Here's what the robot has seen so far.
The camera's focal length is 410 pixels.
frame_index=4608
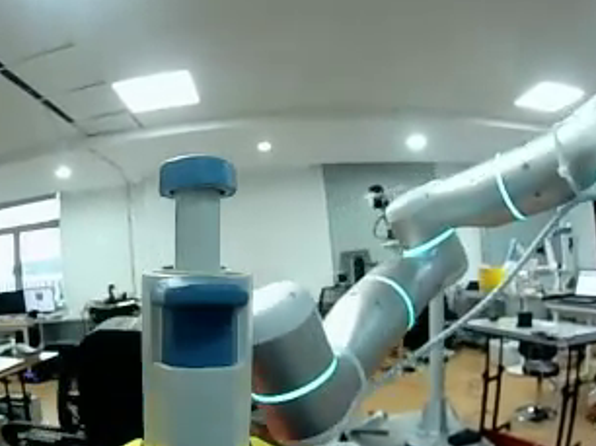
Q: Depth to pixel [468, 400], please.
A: 2.99 m.
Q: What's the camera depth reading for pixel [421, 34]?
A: 2.61 m.
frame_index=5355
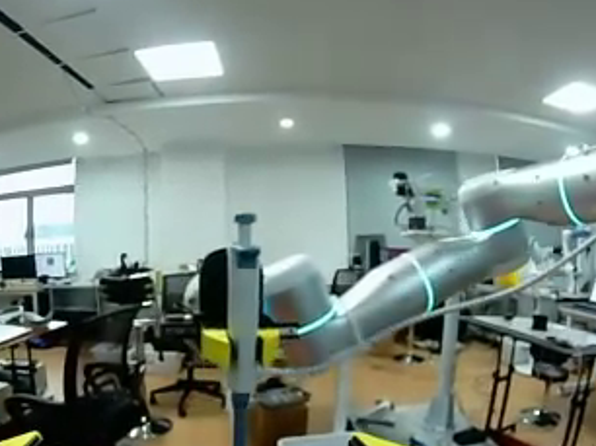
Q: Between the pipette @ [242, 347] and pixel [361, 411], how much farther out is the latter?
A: 2.10 m.
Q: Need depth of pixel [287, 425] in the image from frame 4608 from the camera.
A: 0.38 m.
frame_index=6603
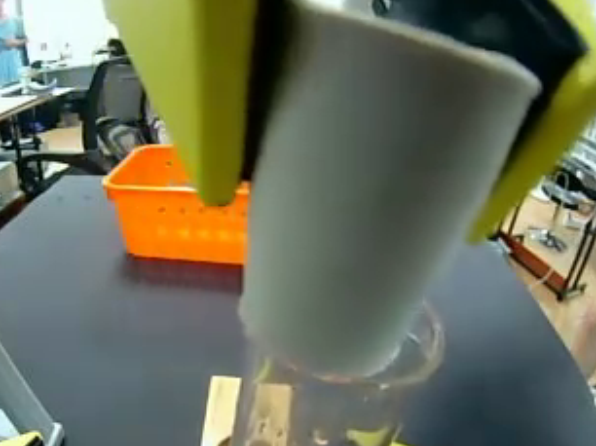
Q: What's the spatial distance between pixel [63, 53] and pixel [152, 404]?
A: 5.70 m.
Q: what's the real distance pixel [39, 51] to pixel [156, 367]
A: 5.86 m.
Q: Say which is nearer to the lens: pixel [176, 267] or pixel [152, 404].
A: Pixel [152, 404].
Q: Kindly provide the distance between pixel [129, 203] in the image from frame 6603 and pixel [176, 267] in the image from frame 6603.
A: 0.08 m.
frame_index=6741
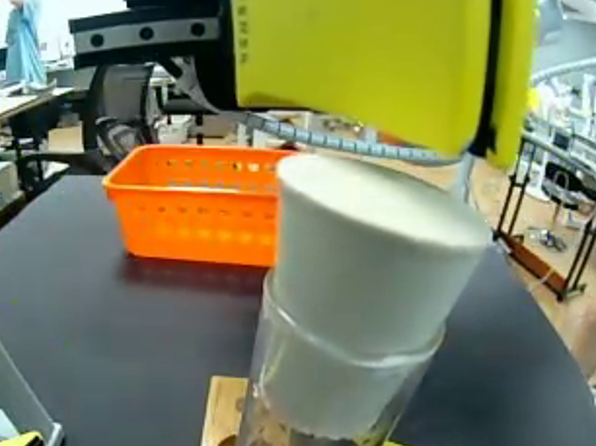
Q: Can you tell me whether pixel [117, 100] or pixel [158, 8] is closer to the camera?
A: Pixel [158, 8].
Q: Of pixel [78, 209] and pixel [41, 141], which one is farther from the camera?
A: Pixel [41, 141].
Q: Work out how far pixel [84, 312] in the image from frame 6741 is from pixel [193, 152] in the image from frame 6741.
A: 0.25 m.
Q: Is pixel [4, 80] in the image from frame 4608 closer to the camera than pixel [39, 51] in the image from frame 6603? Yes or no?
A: Yes.
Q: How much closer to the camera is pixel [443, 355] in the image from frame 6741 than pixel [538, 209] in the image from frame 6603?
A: 3.12 m.
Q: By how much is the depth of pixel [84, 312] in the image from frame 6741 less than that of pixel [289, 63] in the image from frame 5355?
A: 2.91 m.
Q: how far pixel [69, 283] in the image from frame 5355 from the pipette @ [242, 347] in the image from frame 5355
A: 5.26 m.
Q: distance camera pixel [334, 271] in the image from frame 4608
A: 5.46 m.
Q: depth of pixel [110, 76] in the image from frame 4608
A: 2.66 m.
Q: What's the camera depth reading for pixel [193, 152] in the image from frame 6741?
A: 0.51 m.
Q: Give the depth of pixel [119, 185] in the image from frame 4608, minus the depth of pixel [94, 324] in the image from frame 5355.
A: 3.90 m.
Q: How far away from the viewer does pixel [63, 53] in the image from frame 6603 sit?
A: 4.53 m.
